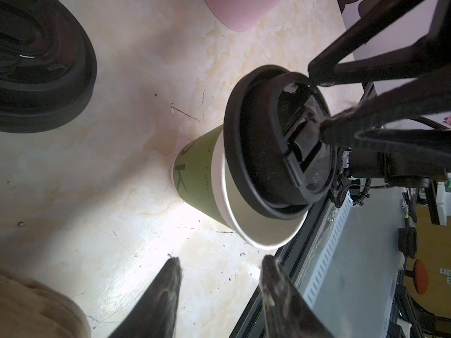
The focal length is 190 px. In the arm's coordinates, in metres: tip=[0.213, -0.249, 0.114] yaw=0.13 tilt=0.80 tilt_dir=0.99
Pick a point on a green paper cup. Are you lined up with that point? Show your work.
Green paper cup: pixel (204, 184)
Spot straight below the gripper: (155, 229)
Error right in the image ≈ 0.005 m
Error up in the image ≈ 0.040 m
Image right, in the arm's axes = (cos(yaw), sin(yaw)) = (cos(0.13), sin(0.13)) = (0.992, 0.130)
Image up, in the arm's axes = (-sin(yaw), cos(yaw)) = (-0.130, 0.992)
Move = error right × image right + error up × image up = 0.005 × (0.992, 0.130) + 0.040 × (-0.130, 0.992) = (0.000, 0.040) m
New position = tip + move = (0.213, -0.249) + (0.000, 0.040) = (0.213, -0.209) m
Distance to move = √(0.000² + 0.040²) = 0.040 m
Lined up (within 0.02 m)? 0.040 ≥ 0.02, so no
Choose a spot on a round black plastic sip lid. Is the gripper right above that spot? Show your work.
Round black plastic sip lid: pixel (281, 163)
Spot straight below the gripper: (155, 229)
Error right in the image ≈ 0.016 m
Error up in the image ≈ 0.048 m
Image right, in the arm's axes = (cos(yaw), sin(yaw)) = (cos(0.13), sin(0.13)) = (0.992, 0.130)
Image up, in the arm's axes = (-sin(yaw), cos(yaw)) = (-0.130, 0.992)
Move = error right × image right + error up × image up = 0.016 × (0.992, 0.130) + 0.048 × (-0.130, 0.992) = (0.010, 0.050) m
New position = tip + move = (0.213, -0.249) + (0.010, 0.050) = (0.223, -0.199) m
Distance to move = √(0.010² + 0.050²) = 0.051 m
Lined up (within 0.02 m)? 0.051 ≥ 0.02, so no
